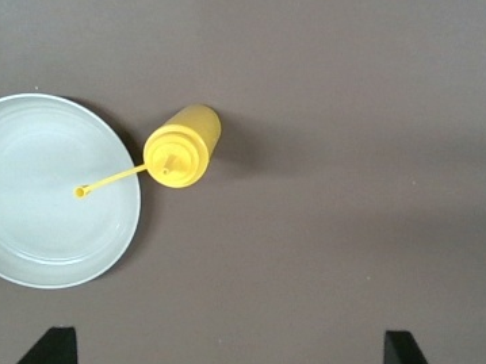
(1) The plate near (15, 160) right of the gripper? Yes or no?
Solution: no
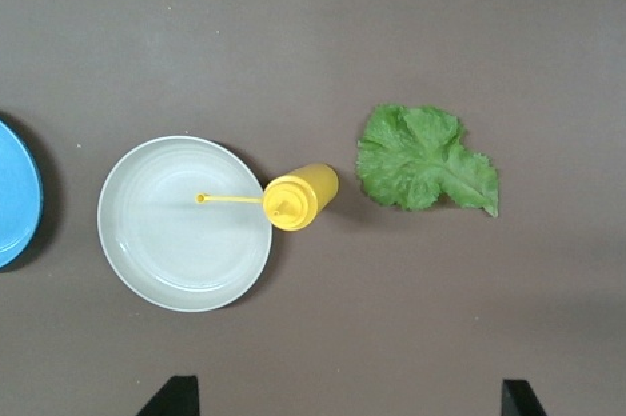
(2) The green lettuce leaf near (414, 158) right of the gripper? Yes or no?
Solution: yes
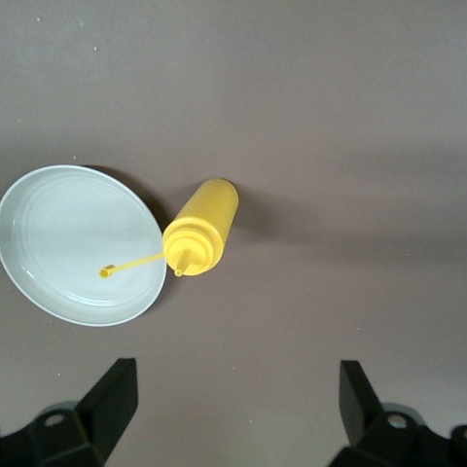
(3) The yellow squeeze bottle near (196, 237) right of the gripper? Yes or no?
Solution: no
